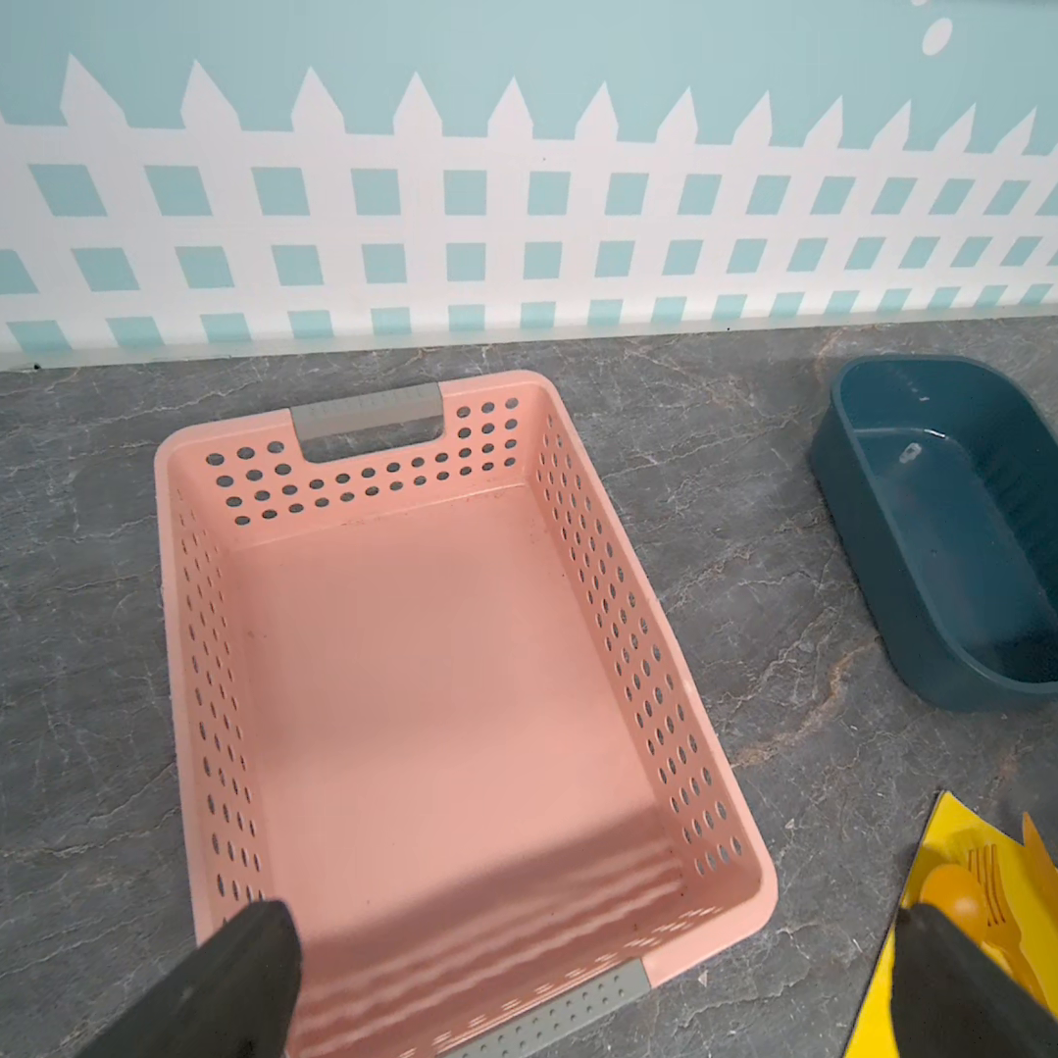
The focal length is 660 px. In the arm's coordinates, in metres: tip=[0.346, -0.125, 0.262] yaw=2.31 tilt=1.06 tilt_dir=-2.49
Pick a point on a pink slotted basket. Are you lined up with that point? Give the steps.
Pink slotted basket: pixel (455, 774)
Spot straight below the gripper: (511, 1003)
Error right in the picture ≈ -0.032 m
Error up in the picture ≈ 0.100 m
Picture right, in the arm's axes = (cos(yaw), sin(yaw)) = (cos(2.31), sin(2.31)) = (-0.674, 0.739)
Picture up, in the arm's axes = (-sin(yaw), cos(yaw)) = (-0.739, -0.674)
Move = error right × picture right + error up × picture up = -0.032 × (-0.674, 0.739) + 0.100 × (-0.739, -0.674) = (-0.052, -0.091) m
Target = tip + move = (0.346, -0.125) + (-0.052, -0.091) = (0.294, -0.216) m
Distance to move = √((-0.052)² + (-0.091)²) = 0.105 m
Lined up (within 0.02 m)? 0.105 ≥ 0.02, so no
